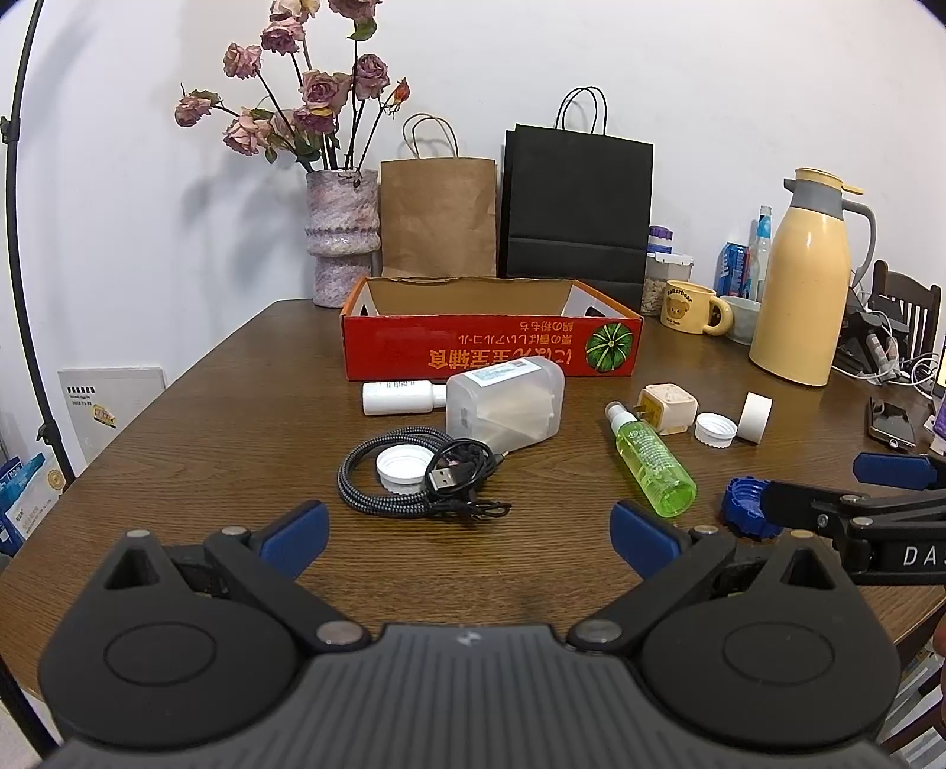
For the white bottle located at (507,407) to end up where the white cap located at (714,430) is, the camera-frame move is 7.5 in right, 0.9 in down and 1.3 in forward.
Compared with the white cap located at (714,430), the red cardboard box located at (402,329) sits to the left in the photo.
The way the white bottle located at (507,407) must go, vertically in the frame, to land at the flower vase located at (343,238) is up.
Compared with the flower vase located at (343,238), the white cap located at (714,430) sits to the right in the photo.
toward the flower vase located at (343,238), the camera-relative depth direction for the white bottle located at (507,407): farther
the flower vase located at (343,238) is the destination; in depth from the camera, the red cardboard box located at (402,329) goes farther
